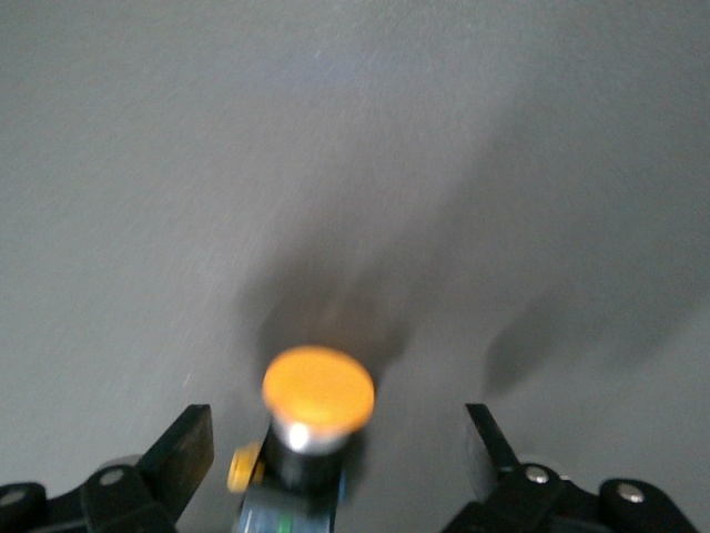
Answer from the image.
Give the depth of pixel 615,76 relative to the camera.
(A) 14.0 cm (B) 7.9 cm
(A)
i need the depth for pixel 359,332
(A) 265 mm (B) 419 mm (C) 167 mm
(C)
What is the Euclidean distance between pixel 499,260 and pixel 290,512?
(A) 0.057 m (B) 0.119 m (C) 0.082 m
(B)
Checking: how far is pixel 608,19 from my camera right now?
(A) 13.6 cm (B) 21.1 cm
(A)
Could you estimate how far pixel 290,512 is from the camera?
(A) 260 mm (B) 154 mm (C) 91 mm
(B)
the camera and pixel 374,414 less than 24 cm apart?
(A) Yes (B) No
(A)
